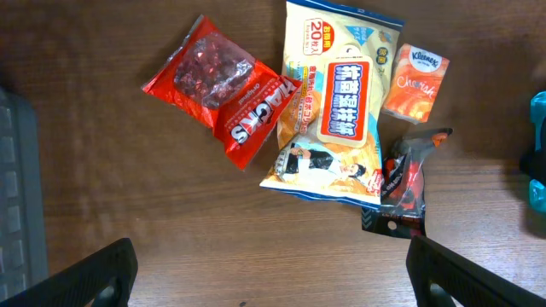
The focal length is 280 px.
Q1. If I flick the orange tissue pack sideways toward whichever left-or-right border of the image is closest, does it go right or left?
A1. right

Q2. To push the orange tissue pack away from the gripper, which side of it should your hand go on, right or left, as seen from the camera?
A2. left

